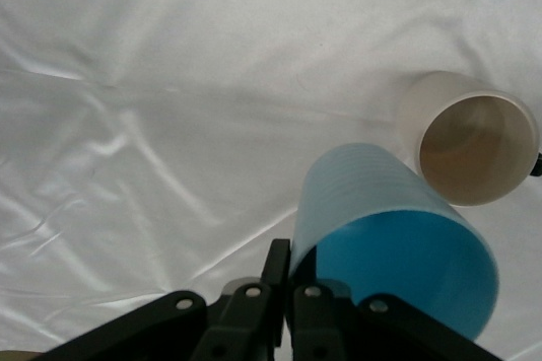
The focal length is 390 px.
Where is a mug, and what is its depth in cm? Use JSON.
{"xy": [477, 137], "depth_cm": 37.1}
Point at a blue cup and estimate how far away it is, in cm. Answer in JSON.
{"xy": [396, 241], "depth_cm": 22.0}
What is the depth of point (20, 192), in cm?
38.3
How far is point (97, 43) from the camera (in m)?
0.34
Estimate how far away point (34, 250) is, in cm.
40.6
